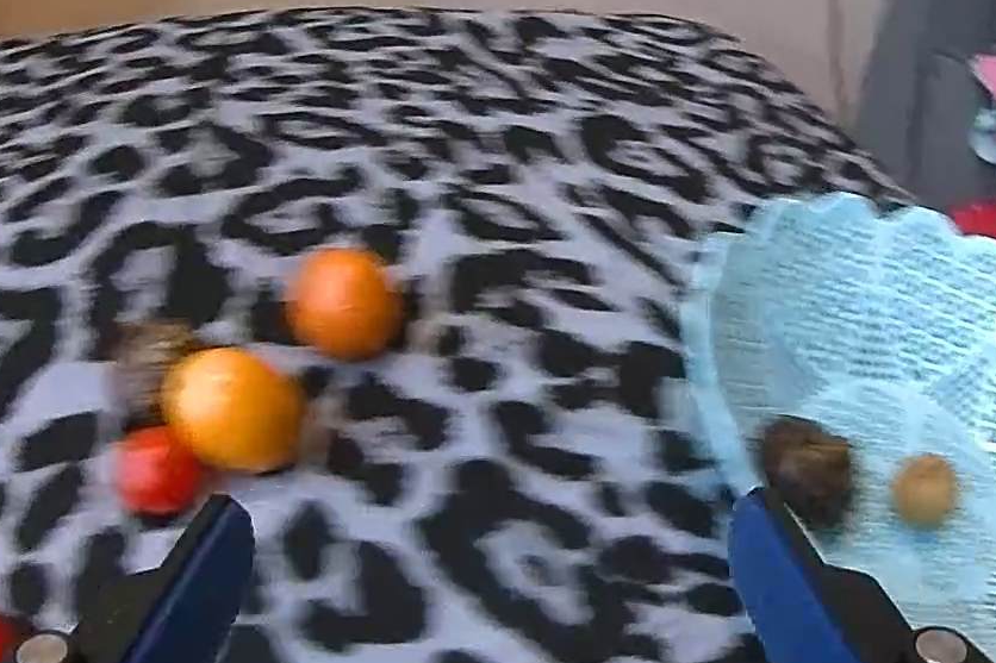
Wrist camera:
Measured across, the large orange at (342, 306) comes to 41 mm.
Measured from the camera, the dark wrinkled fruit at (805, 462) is 214 mm away.
